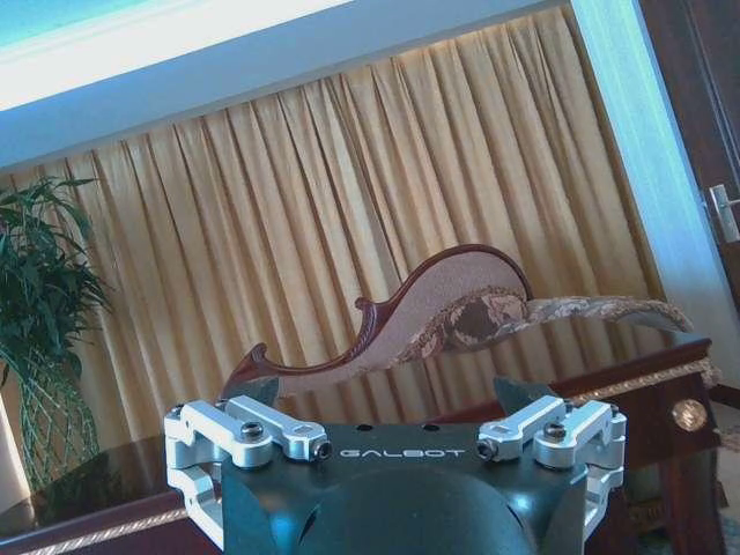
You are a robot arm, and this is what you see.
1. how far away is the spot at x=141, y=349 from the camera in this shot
Around 2.807 meters.
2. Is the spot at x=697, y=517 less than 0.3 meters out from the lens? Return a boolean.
False
